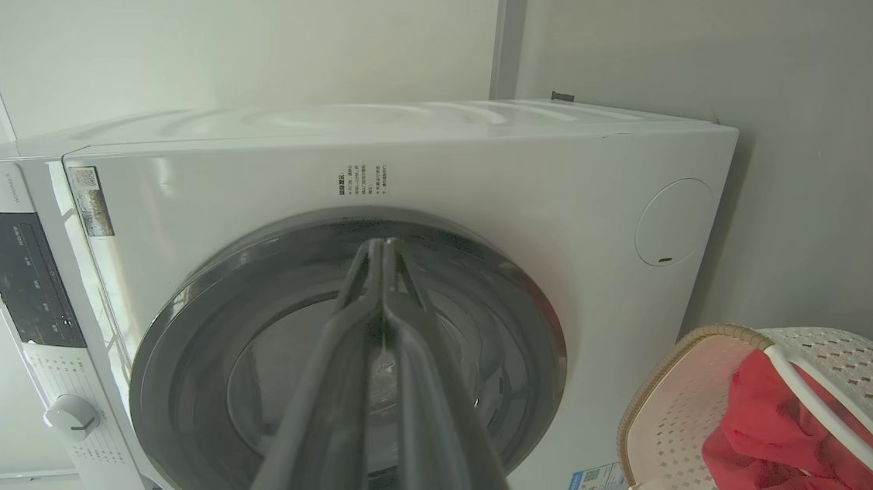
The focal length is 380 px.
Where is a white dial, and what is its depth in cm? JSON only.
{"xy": [70, 415], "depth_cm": 45.5}
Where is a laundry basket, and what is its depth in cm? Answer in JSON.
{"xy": [675, 411], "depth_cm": 43.3}
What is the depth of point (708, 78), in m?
0.47
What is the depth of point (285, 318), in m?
0.44
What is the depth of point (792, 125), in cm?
37.4
